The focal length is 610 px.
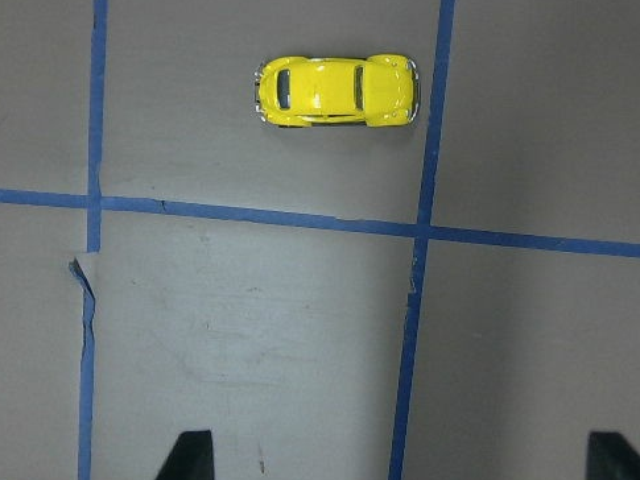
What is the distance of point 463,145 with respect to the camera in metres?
0.43

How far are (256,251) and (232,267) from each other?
2.2 cm

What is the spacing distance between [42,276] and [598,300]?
1.358 feet

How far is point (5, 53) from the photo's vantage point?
1.457 ft

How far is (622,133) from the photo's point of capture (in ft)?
1.39

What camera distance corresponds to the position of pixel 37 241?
46.5 cm

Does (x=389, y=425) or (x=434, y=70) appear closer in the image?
(x=434, y=70)

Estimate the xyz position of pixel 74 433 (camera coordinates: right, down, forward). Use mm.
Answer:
(-190, 150, 487)

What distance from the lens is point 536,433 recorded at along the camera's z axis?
0.46 m

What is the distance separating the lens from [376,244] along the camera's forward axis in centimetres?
44.8

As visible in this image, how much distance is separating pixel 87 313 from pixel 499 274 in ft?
1.01

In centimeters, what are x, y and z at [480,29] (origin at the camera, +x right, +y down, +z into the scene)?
(11.3, -14.8, 41.9)

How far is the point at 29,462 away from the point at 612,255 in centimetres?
47.4

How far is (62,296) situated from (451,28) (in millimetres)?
347

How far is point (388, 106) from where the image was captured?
1.327 feet

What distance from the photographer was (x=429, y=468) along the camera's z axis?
1.550 ft

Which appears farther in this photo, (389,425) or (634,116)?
(389,425)

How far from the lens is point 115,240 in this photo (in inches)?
18.14

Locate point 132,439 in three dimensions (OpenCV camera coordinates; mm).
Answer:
(-145, 155, 485)

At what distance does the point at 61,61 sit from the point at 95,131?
0.178 feet
